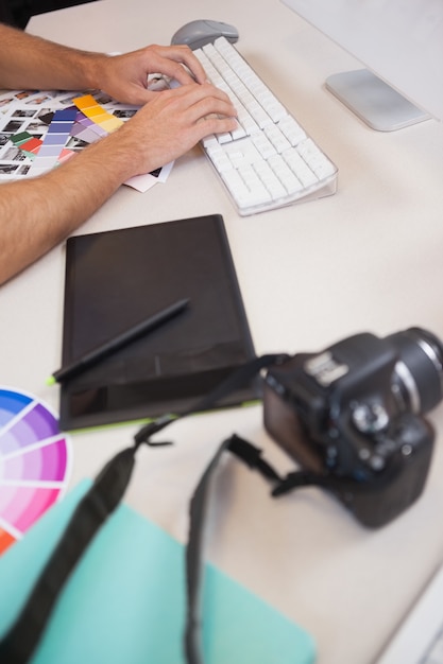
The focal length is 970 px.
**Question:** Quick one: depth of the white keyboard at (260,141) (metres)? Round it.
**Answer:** 1.24

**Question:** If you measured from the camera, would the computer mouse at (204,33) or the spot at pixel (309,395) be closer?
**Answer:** spot at pixel (309,395)

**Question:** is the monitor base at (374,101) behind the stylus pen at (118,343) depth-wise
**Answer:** yes

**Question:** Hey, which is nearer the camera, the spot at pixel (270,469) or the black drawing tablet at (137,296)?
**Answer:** spot at pixel (270,469)

